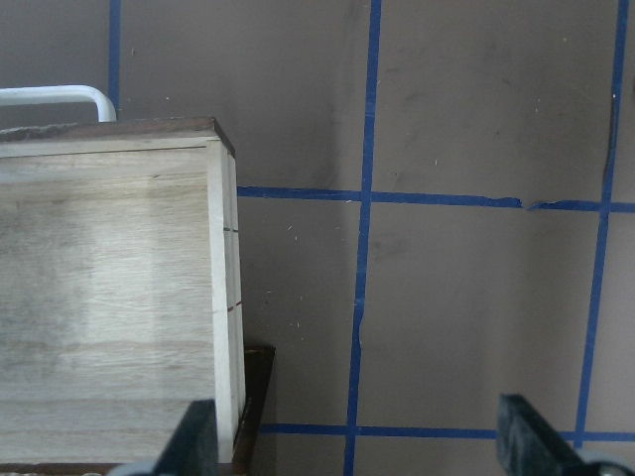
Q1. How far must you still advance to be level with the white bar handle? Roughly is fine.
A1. Something like 16 centimetres.

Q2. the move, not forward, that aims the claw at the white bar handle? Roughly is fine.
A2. Slide 19 centimetres to the left and 14 centimetres up.

